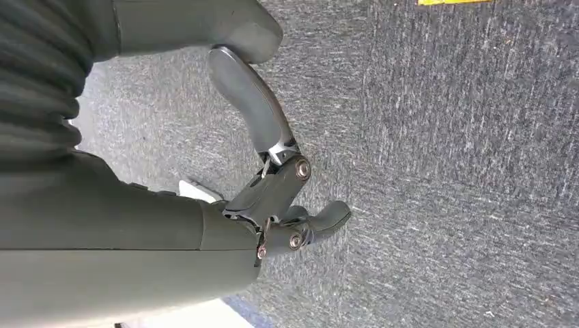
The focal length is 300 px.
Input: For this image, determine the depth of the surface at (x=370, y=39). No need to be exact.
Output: Around 23 inches
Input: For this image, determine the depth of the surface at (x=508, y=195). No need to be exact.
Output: Around 20 inches
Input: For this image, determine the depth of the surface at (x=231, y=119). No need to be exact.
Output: Around 38 inches
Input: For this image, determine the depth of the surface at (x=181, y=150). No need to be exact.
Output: Around 48 inches
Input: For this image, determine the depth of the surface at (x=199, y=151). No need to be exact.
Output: Around 45 inches
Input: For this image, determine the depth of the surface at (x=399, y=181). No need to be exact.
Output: Around 25 inches
